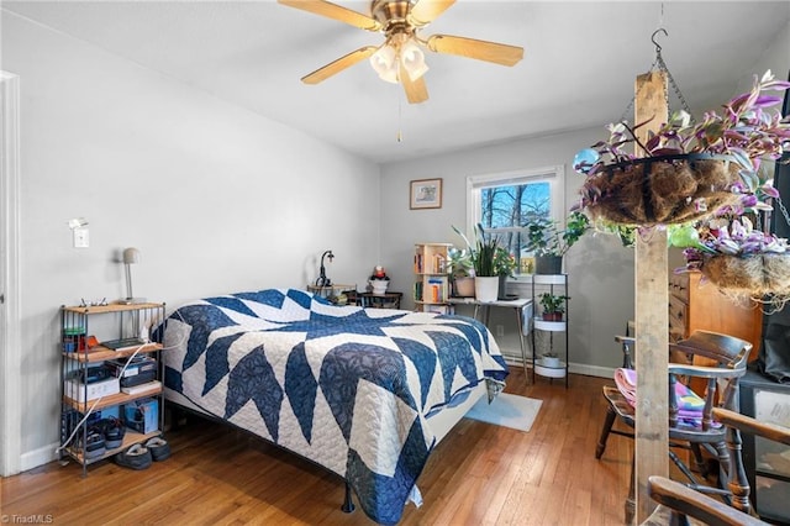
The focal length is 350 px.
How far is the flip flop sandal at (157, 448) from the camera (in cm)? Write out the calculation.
Endpoints: (152, 437), (165, 460)
Physical size ≈ 15.2 cm
Size in the image = √((165 - 152)² + (460 - 437)²) = 26 px
Distance from the camera = focal length × physical size / size in the image = 350 × 15.2 / 26 = 204.6 cm
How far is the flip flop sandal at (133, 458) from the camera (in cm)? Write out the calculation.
Endpoints: (114, 456), (152, 456)
Physical size ≈ 21.0 cm
Size in the image = 152 - 114 = 38 px
Distance from the camera = focal length × physical size / size in the image = 350 × 21.0 / 38 = 193.4 cm
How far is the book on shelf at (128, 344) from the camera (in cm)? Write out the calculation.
Endpoints: (105, 347), (149, 340)
Physical size ≈ 26.6 cm
Size in the image = √((149 - 105)² + (347 - 340)²) = 45 px
Distance from the camera = focal length × physical size / size in the image = 350 × 26.6 / 45 = 206.9 cm
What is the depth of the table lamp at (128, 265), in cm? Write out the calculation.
Endpoints: (131, 247), (127, 300)
Physical size ≈ 34.0 cm
Size in the image = √((131 - 127)² + (300 - 247)²) = 53 px
Distance from the camera = focal length × physical size / size in the image = 350 × 34.0 / 53 = 224.5 cm
